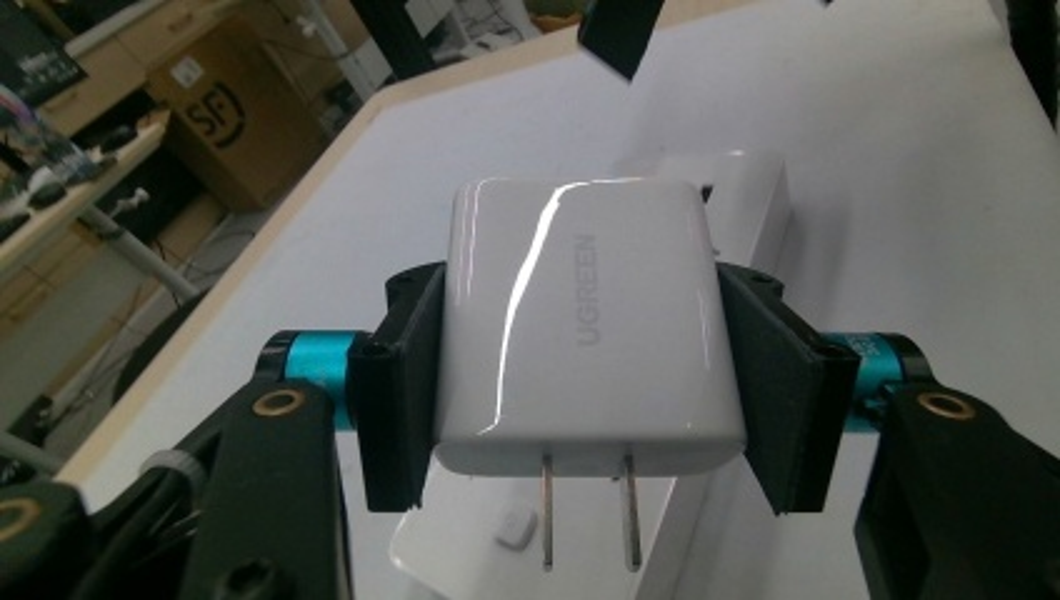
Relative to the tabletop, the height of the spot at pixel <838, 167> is 0.000 m.
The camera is 0.187 m above the tabletop.
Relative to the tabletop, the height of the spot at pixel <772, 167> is 0.030 m.
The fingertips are 0.105 m off the tabletop.
